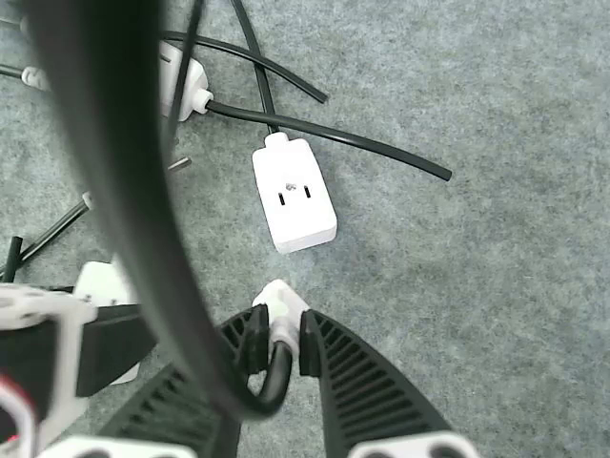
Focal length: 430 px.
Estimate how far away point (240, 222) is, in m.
0.213
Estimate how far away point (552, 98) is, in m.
0.225
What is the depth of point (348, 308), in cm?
20.6
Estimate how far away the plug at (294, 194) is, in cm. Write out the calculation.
True size ~ 5.7 cm
Edge pixels: (277, 133), (309, 246)
Apparent size = sqrt((309 - 277)**2 + (246 - 133)**2) = 117 px
Distance from the camera = focal length * true size / apparent size = 430 * 5.7 / 117 = 20.9 cm
